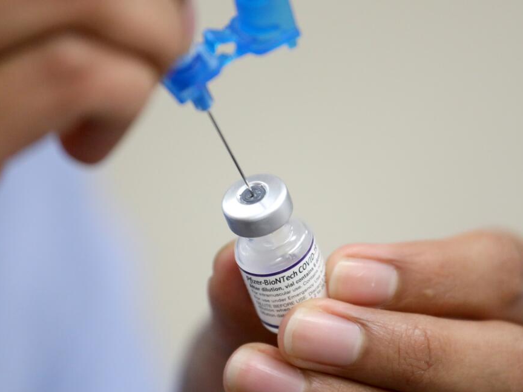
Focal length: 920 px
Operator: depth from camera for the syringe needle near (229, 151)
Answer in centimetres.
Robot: 18.0 cm.
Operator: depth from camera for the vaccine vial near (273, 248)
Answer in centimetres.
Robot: 17.9 cm.
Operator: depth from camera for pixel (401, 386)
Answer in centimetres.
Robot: 19.0 cm.
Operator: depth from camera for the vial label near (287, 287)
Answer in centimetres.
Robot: 17.9 cm.
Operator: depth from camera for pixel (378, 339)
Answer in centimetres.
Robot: 18.7 cm.
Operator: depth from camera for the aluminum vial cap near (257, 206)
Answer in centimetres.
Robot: 17.3 cm.
